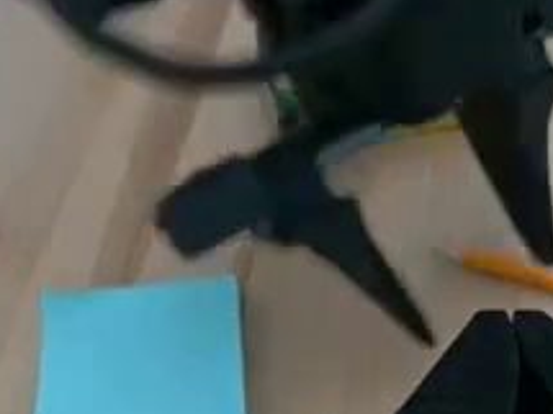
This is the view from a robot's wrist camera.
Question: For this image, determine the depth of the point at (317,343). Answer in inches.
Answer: Approximately 13.5 inches

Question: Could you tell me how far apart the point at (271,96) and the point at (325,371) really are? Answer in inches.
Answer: Approximately 5.5 inches

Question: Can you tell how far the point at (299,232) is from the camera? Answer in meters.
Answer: Approximately 0.276 meters

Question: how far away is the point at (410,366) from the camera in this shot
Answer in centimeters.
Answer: Approximately 33.0 centimeters

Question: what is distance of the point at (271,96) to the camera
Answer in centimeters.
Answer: Approximately 40.4 centimeters

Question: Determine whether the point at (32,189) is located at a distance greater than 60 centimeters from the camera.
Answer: No

